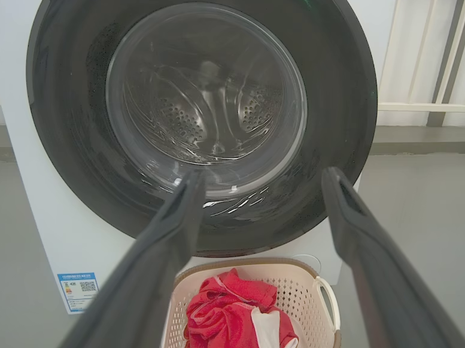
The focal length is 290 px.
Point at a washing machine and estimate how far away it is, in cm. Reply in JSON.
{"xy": [187, 31], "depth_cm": 43.6}
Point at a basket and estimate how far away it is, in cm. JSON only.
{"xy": [298, 283], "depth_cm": 61.2}
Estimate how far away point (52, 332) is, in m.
0.53
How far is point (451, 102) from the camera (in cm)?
165.5
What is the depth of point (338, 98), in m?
0.47
